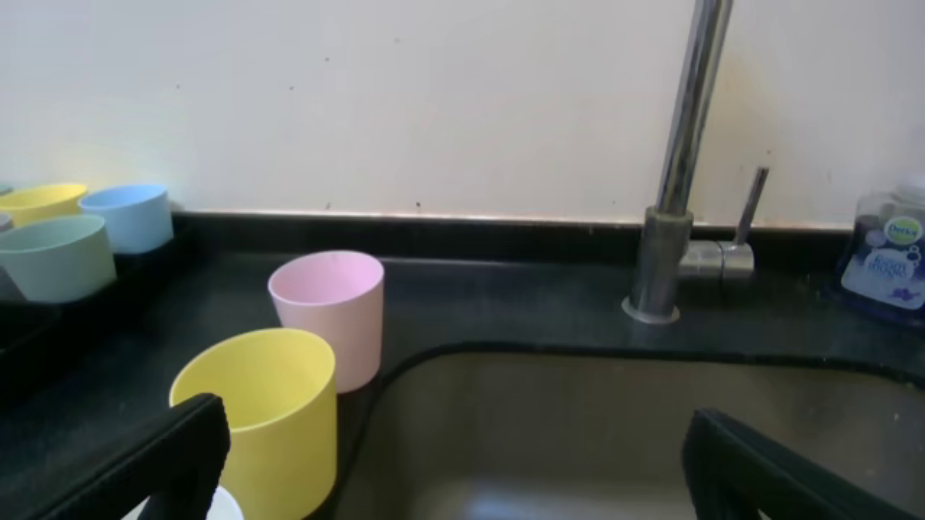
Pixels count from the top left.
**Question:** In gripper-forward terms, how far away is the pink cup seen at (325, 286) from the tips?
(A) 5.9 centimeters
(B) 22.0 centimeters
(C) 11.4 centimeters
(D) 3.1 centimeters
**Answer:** B

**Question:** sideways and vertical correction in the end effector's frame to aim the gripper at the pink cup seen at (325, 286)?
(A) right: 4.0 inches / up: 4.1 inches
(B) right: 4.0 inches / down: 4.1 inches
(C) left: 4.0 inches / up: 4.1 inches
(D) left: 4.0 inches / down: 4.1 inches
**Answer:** D

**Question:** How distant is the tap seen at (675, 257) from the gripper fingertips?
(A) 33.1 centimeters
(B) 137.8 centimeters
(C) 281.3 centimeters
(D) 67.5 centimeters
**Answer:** A

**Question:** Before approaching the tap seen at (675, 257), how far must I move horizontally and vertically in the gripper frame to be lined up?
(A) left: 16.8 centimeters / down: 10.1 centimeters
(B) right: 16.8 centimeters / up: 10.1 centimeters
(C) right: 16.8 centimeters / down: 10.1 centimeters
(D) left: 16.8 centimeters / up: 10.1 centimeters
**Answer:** C

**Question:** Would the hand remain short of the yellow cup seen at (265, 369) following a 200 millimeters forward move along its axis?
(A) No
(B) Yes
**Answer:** A

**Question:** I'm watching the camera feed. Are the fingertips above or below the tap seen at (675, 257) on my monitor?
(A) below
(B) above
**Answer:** A

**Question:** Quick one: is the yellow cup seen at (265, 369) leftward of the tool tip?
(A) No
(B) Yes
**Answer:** B

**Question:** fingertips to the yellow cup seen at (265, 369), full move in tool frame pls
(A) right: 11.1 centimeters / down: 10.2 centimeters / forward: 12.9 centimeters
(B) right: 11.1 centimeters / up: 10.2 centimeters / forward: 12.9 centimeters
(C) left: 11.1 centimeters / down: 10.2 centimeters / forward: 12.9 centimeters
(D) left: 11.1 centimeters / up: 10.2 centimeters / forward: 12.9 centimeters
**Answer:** C

